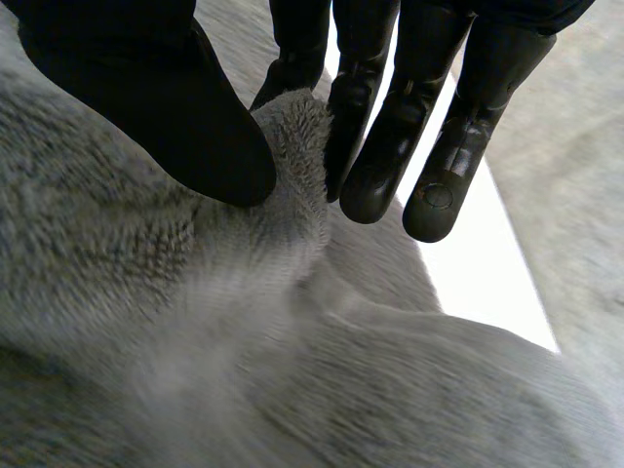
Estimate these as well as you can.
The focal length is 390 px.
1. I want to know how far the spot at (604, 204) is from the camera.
That's 45.5 cm.
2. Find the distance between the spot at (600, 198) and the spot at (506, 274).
I'd say 15.9 cm.
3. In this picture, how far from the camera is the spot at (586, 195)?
Somewhere near 46.9 cm.
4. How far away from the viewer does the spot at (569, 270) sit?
That's 47.1 cm.
